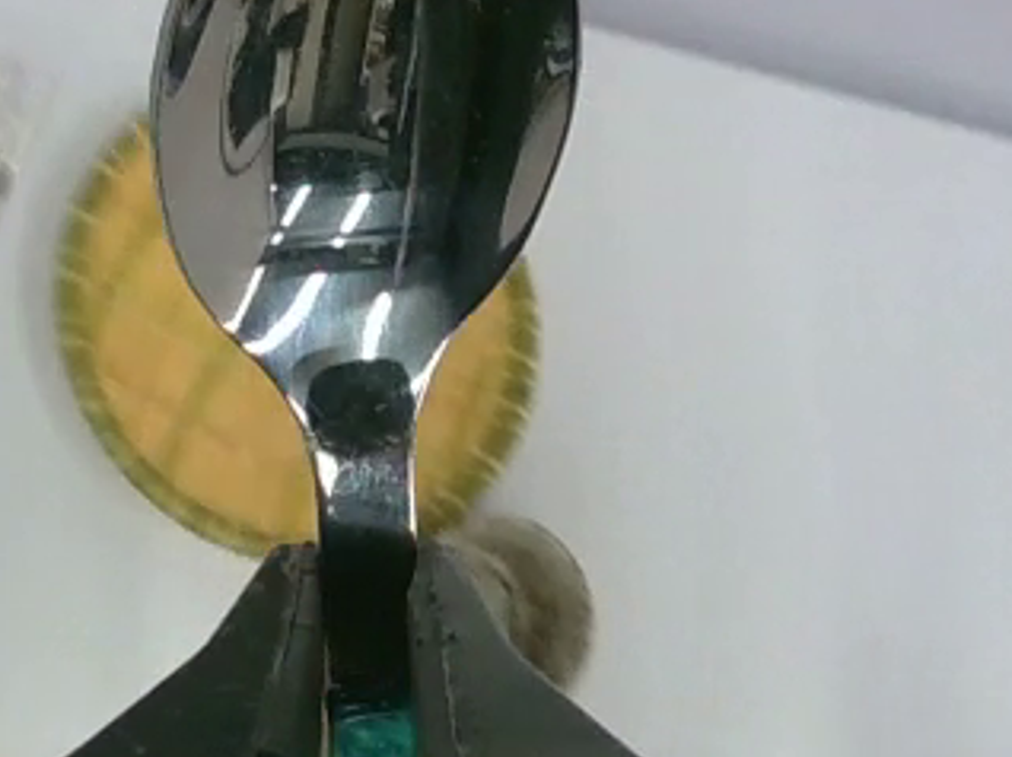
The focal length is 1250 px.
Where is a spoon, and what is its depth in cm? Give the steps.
Location: (373, 20)
Opposite edges: (158, 145), (518, 254)
Size in the image = √((518 - 158)² + (254 - 145)²) = 376 px
Actual size ≈ 3.5 cm
Depth = focal length × actual size / size in the image = 1250 × 3.5 / 376 = 11.6 cm
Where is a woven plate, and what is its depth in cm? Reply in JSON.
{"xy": [195, 424], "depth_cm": 42.4}
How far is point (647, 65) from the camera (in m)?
0.538
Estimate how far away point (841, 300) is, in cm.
55.7
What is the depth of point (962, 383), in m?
0.577
